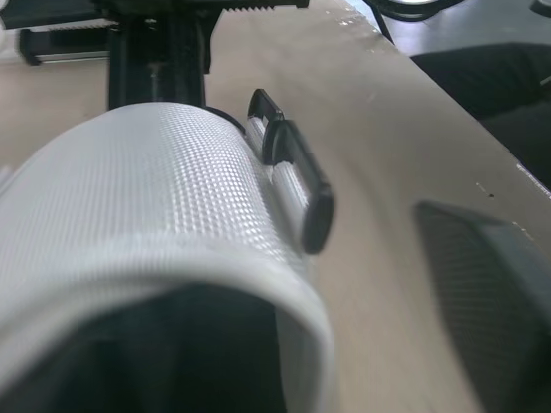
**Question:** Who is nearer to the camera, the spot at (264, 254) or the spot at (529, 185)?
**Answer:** the spot at (264, 254)

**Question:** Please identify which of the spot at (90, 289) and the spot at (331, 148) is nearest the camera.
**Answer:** the spot at (90, 289)

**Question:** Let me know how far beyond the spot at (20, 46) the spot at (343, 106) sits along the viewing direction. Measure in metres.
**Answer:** about 0.076 meters

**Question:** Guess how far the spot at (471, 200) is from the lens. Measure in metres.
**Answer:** about 0.190 meters

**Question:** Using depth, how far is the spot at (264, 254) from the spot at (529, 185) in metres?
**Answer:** about 0.177 meters

